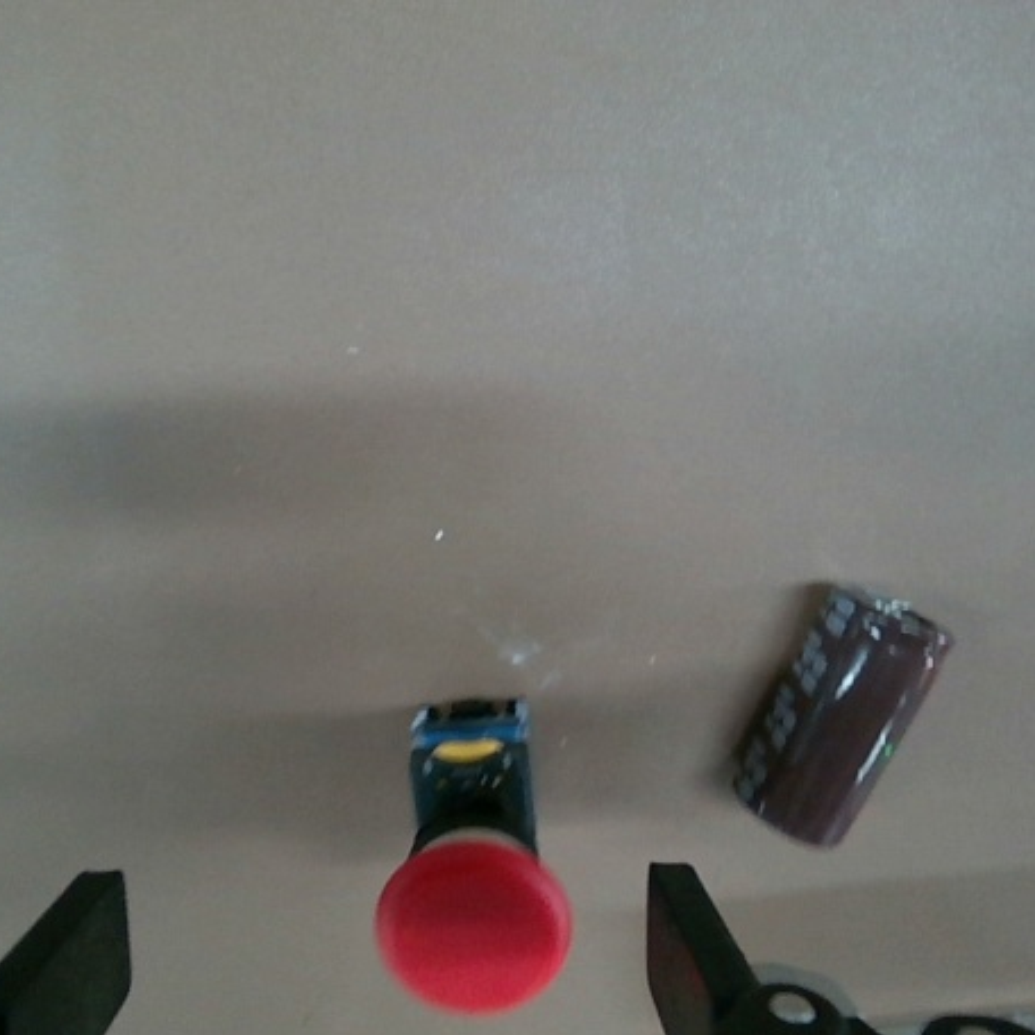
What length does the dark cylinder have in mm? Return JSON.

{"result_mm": 63}

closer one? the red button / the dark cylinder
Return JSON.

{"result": "red button"}

